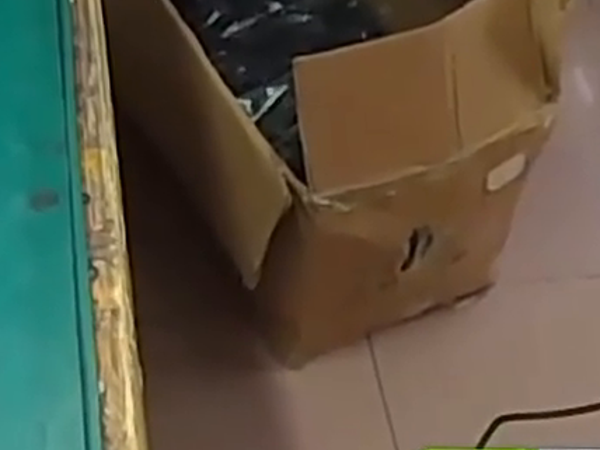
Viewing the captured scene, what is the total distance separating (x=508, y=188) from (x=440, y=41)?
0.786 ft

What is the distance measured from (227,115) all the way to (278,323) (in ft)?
0.904

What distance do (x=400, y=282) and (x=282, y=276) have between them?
140mm

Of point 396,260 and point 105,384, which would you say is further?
point 396,260

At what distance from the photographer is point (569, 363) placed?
124.4 cm

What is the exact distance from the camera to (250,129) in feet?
3.309

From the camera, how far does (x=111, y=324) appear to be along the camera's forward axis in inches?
12.97

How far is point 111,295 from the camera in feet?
1.103

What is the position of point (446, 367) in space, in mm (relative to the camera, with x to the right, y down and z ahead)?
(171, 168, 1216)

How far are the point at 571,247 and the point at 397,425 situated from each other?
1.650 feet

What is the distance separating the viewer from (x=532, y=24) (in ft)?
3.278

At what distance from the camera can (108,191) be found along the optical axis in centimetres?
36.2

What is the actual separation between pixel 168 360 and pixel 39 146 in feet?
2.589

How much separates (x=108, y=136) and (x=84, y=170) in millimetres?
18

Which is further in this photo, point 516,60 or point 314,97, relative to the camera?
point 516,60

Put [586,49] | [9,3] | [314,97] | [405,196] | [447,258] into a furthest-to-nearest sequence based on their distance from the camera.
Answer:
[586,49]
[447,258]
[405,196]
[314,97]
[9,3]

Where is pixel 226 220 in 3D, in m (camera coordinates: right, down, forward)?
(-0.077, -0.005, 1.047)

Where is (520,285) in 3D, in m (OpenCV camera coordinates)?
(0.270, 0.073, 1.271)

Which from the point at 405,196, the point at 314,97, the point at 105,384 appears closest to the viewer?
the point at 105,384

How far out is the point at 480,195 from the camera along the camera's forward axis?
105.3 cm

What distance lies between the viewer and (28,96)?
0.386m

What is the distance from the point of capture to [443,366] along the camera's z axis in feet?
3.995

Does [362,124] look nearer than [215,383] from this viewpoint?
Yes
